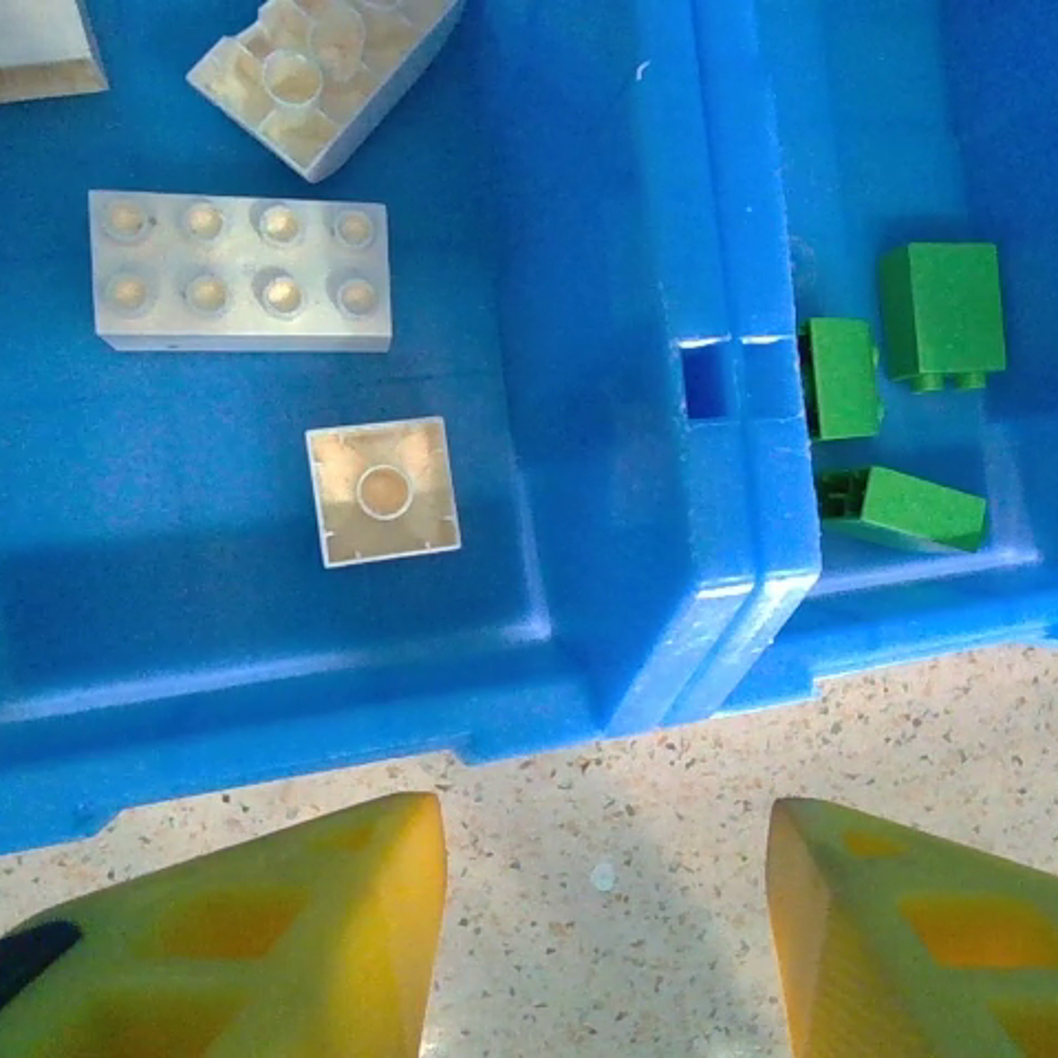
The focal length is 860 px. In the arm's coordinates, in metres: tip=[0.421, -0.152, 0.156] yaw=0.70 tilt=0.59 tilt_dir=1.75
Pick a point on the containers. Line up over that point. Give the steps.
Containers: pixel (704, 574)
Where the gripper would land: (472, 709)
Offset right in the picture ≈ 0.025 m
Offset up in the picture ≈ 0.028 m
Picture right, in the arm's axes = (cos(yaw), sin(yaw)) = (cos(0.70), sin(0.70)) = (0.765, 0.644)
Picture up, in the arm's axes = (-sin(yaw), cos(yaw)) = (-0.644, 0.765)
Move = offset right × picture right + offset up × picture up = 0.025 × (0.765, 0.644) + 0.028 × (-0.644, 0.765) = (0.001, 0.038) m
New position = tip + move = (0.421, -0.152) + (0.001, 0.038) = (0.422, -0.114) m
Length of the move = √(0.001² + 0.038²) = 0.038 m
Lined up to begin with (within 0.02 m)? 0.038 ≥ 0.02, so no
